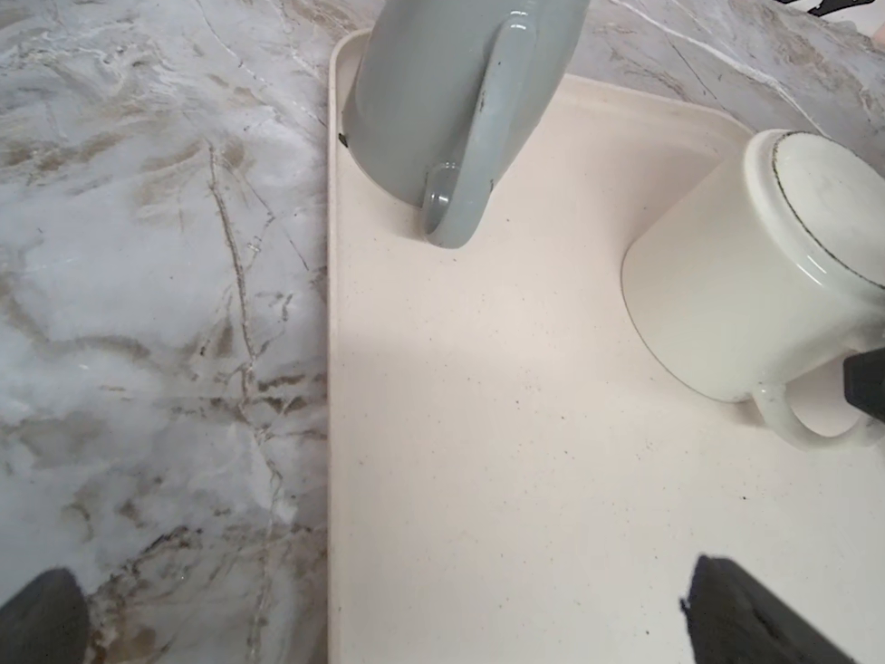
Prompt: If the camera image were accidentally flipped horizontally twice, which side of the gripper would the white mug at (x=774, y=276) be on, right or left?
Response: Right.

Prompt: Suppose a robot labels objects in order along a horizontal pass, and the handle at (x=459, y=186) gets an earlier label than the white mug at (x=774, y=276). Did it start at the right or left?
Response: Left.

